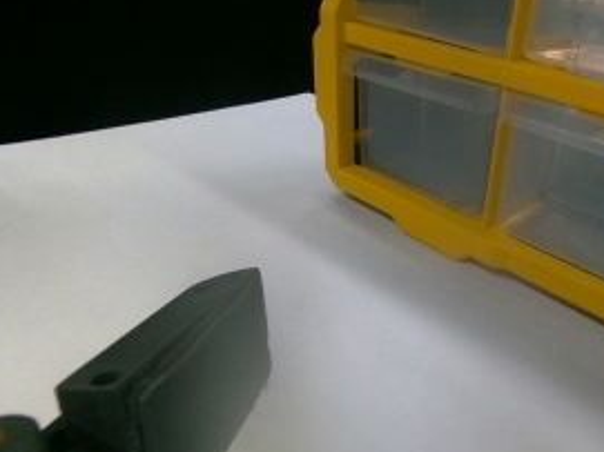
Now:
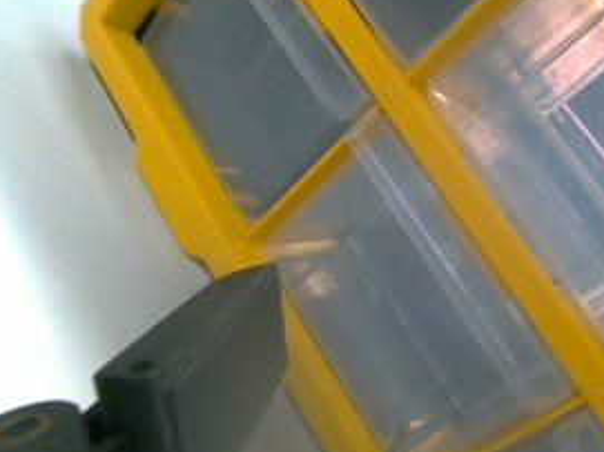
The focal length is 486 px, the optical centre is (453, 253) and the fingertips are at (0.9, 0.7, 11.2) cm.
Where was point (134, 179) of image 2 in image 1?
[405, 238]
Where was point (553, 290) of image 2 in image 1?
out of view
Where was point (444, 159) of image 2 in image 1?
[571, 87]
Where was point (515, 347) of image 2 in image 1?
out of view
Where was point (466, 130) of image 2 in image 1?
[575, 60]
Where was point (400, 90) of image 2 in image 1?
[511, 69]
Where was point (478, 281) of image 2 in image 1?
out of view
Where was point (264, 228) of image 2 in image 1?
[489, 214]
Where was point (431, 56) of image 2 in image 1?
[514, 34]
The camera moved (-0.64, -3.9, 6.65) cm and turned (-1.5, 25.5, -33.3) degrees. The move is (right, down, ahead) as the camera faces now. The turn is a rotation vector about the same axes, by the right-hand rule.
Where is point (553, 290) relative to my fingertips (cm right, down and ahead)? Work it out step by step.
Match in image 1: out of view, so can't triangulate
Estimated depth: about 15.4 cm
Right of the camera = (x - centre x) * depth / focal length = (553 - 453) * 15.4 / 486 = 3.2 cm
Down from the camera = (y - centre y) * depth / focal length = (290 - 253) * 15.4 / 486 = 1.2 cm
From the fingertips = (right, down, depth) - fingertips = (3.2, 1.2, 15.4) - (0.9, 0.7, 11.2) = (2.3, 0.5, 4.2) cm
Is that point where the fingertips would close? no
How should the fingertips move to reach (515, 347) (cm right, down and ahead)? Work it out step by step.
Match in image 1: out of view, so can't triangulate
Estimated depth: about 15.7 cm
Right of the camera = (x - centre x) * depth / focal length = (515 - 453) * 15.7 / 486 = 2.0 cm
Down from the camera = (y - centre y) * depth / focal length = (347 - 253) * 15.7 / 486 = 3.0 cm
From the fingertips = (right, down, depth) - fingertips = (2.0, 3.0, 15.7) - (0.9, 0.7, 11.2) = (1.1, 2.3, 4.5) cm
Is that point where the fingertips would close? no
